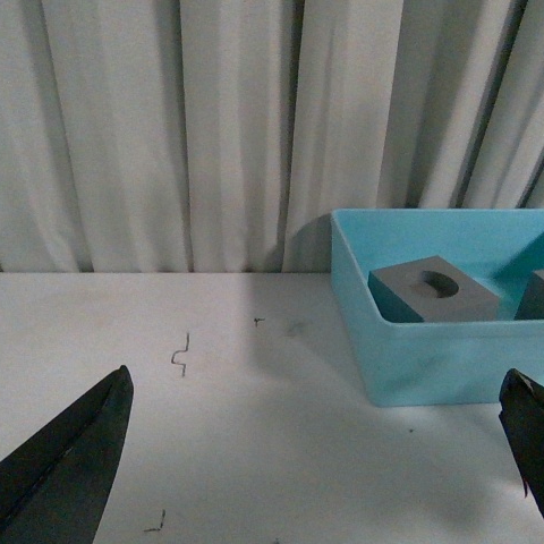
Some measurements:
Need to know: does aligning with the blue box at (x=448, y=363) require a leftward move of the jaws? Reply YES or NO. NO
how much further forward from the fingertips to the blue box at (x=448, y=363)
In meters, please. The blue box at (x=448, y=363): 0.219m.
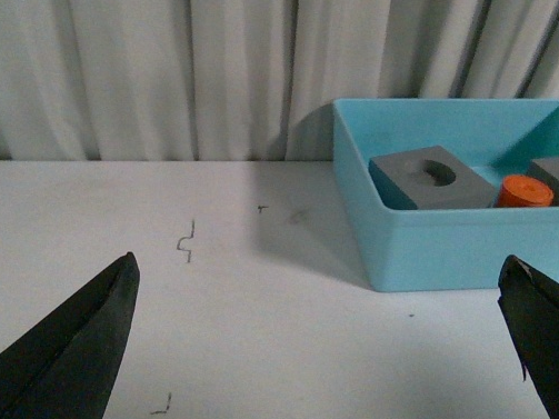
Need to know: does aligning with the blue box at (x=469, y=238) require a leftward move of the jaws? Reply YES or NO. NO
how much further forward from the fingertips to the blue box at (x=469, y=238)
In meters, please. The blue box at (x=469, y=238): 0.220m.
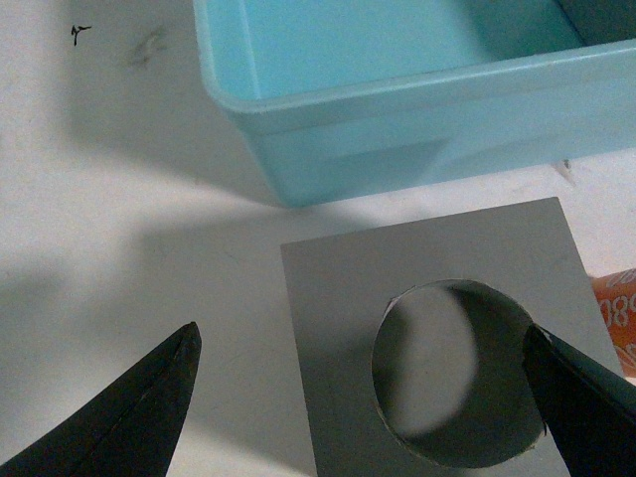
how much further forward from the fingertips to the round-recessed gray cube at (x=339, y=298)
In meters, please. The round-recessed gray cube at (x=339, y=298): 0.013m.
